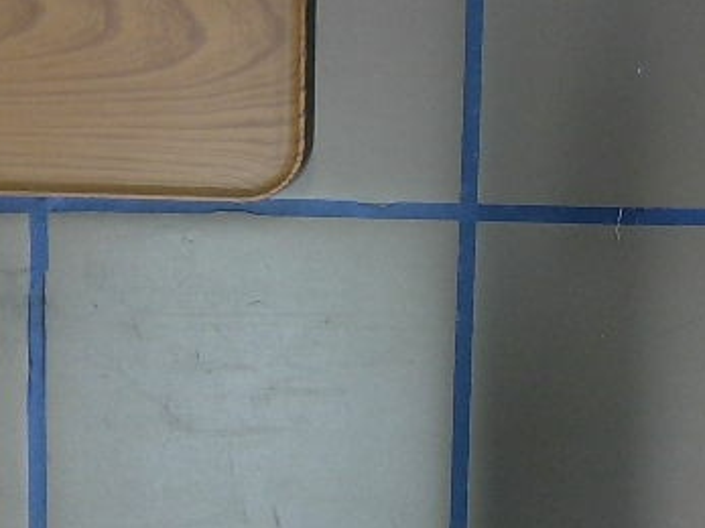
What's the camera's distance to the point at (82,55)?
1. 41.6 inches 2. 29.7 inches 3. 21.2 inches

3.

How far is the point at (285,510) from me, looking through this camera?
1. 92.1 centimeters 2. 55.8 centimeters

2.

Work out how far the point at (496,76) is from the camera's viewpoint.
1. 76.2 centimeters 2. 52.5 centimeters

2.

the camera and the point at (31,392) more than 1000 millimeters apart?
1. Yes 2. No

2.

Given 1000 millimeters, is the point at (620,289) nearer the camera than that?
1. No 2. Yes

2.

